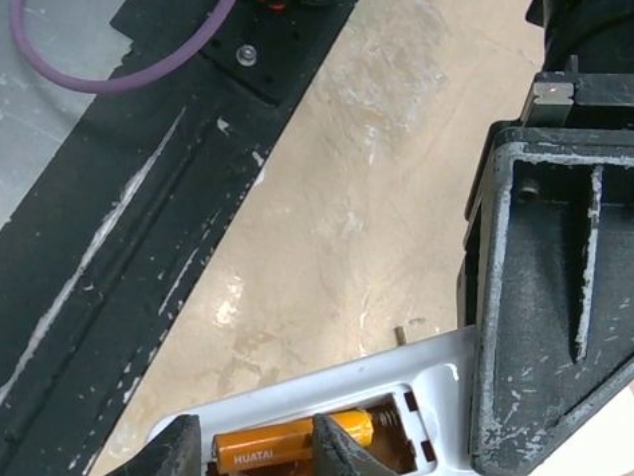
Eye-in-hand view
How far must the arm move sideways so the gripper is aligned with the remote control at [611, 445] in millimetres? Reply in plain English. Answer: In the left-right direction, the remote control at [611, 445] is displaced from the claw by 89 millimetres to the right.
